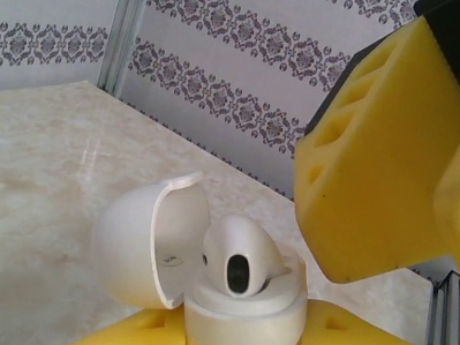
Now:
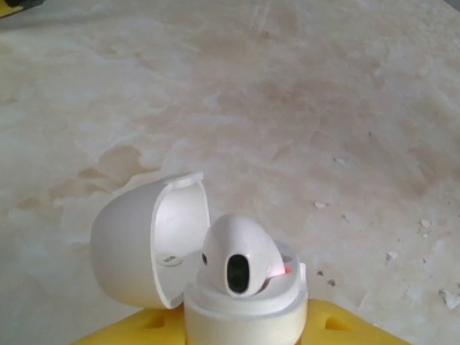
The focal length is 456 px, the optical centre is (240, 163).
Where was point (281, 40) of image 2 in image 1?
[81, 260]
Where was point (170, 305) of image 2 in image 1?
on the gripper
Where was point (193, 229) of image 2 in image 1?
moved
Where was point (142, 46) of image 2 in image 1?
out of view
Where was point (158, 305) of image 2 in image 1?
on the gripper
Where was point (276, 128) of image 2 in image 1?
out of view
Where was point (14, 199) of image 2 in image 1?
out of view
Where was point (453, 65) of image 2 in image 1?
hidden
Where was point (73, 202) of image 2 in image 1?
out of view
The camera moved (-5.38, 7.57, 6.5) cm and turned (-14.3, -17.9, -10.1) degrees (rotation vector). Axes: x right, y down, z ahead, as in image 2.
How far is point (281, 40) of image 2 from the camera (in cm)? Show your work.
Same point in image 1: (81, 260)
Lens distortion: small
Corrected for the turn = (81, 260) rotated by (14.3, 17.9, 10.1) degrees = (227, 127)
Shift in y = 127 - 40 = 87 px
Pixels from centre = 127 - 163 = -36 px
Depth = (focal length × move down - pixels from centre × move ahead) / shift = (456 × 7.57 - (-36) × 6.5) / 87 = (3451.92 - (-234)) / 87 = 3685.92 / 87 = 42.4 cm
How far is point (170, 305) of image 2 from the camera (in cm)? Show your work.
Same point in image 1: it moves with the camera, so can't triangulate
Depth by eye ≈ 7.6 cm
